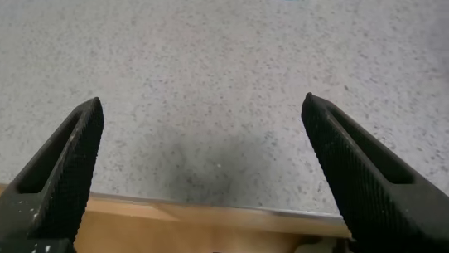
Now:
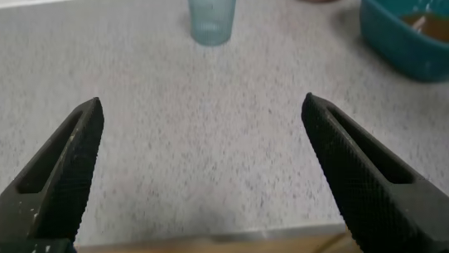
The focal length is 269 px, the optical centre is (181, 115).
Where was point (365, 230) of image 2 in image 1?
on the gripper
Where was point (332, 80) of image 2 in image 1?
[436, 55]
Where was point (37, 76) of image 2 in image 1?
[102, 23]
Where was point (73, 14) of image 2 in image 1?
out of view
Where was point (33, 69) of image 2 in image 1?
[98, 14]
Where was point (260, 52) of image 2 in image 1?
[347, 12]
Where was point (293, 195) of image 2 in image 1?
hidden
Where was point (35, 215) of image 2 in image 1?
on the gripper
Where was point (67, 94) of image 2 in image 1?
[130, 45]
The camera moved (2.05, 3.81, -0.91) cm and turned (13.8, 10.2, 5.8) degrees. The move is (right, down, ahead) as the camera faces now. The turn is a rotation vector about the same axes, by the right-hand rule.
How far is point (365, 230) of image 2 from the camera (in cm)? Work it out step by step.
In image 1: it moves with the camera, so can't triangulate
Depth by eye ≈ 8.1 cm
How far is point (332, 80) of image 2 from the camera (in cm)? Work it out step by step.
In image 1: (436, 55)
Lens distortion: small
With the camera's turn undone = (436, 55) rotated by (-13.8, -10.2, -5.8) degrees = (349, 105)
Parallax in y = 105 − 80 = 25 px
Pixels from centre = 105 − 115 = -10 px
Depth = (focal length × move down − pixels from centre × move ahead) ÷ parallax = (269 × 3.81 − (-10) × (-0.91)) ÷ 25 = (1024.89 − 9.1) ÷ 25 = 1015.79 ÷ 25 = 40.6 cm
